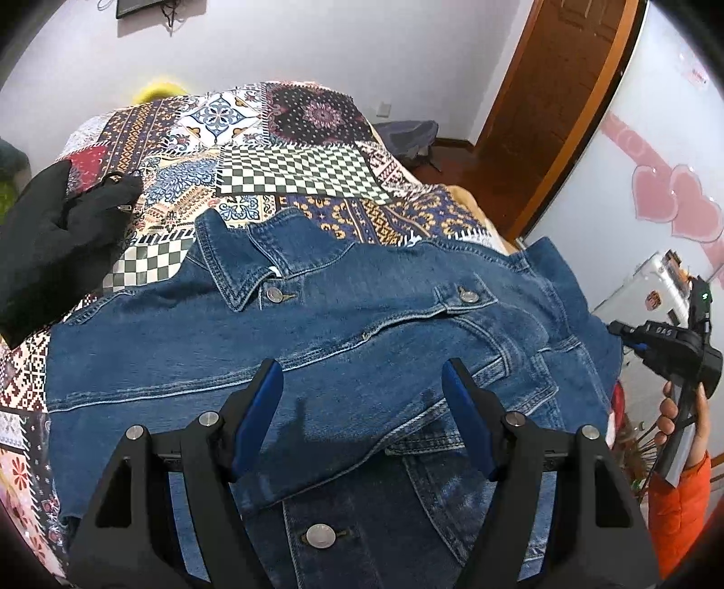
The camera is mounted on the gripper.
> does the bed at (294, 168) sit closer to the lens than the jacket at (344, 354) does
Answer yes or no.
no
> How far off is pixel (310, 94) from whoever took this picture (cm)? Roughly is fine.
about 55 centimeters
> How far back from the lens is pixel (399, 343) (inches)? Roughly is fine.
about 8 inches
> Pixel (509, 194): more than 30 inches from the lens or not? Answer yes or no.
yes
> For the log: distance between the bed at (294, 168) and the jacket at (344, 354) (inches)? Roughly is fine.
about 13 inches
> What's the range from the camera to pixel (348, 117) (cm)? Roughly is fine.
about 57 centimeters
